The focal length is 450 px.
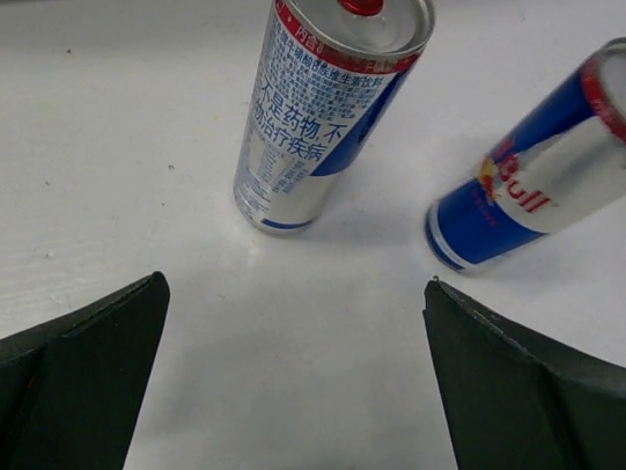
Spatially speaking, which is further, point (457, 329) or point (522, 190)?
point (522, 190)

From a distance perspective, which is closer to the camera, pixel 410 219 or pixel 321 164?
pixel 321 164

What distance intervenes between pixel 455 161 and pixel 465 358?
219mm

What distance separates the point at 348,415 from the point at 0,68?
26.2cm

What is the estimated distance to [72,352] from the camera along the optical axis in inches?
3.63

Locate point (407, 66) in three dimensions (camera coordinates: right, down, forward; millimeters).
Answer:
(31, -54, 146)

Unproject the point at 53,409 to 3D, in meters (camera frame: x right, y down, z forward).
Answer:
(-0.050, 0.033, 0.086)

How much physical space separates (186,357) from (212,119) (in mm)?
137

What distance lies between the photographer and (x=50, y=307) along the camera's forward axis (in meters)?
0.205

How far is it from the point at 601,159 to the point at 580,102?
0.023m

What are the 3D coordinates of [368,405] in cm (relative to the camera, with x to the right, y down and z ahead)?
(2.8, 8.5, 22.5)

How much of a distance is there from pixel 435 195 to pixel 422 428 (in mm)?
140

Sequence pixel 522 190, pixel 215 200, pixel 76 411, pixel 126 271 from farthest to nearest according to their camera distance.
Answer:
pixel 215 200 → pixel 126 271 → pixel 522 190 → pixel 76 411

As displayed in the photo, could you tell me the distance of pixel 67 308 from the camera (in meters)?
0.207

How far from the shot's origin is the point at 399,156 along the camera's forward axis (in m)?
0.293

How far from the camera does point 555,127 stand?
17.7 cm

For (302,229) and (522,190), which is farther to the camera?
(302,229)

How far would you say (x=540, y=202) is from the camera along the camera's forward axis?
19.5cm

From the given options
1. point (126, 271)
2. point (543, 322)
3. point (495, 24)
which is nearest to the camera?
point (126, 271)

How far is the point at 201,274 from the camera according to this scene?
0.752ft

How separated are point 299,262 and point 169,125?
108 mm

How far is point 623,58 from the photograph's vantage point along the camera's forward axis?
0.550 ft

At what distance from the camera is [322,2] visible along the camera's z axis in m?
0.138
